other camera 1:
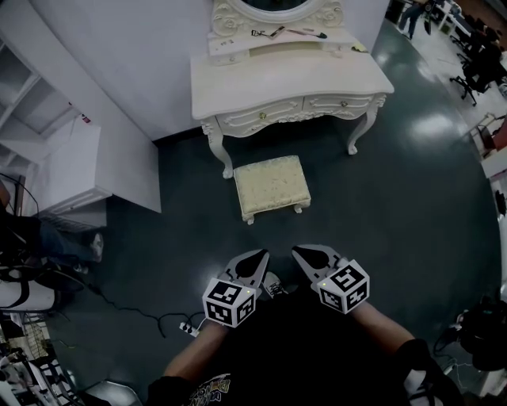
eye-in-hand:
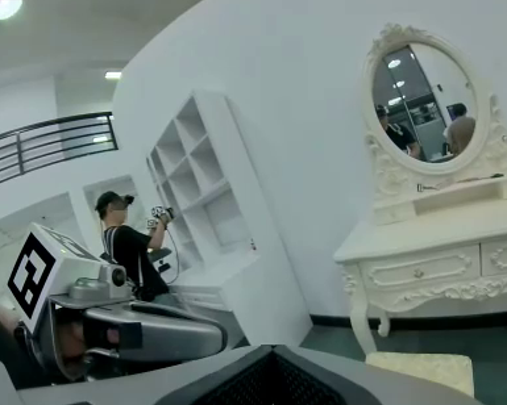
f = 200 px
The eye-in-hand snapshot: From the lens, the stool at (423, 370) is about 0.31m away.
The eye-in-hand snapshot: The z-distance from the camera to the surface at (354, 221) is 0.96m.
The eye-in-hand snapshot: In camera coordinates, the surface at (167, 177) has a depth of 1.56m.
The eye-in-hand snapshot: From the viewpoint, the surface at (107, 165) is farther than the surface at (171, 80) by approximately 1.01m.
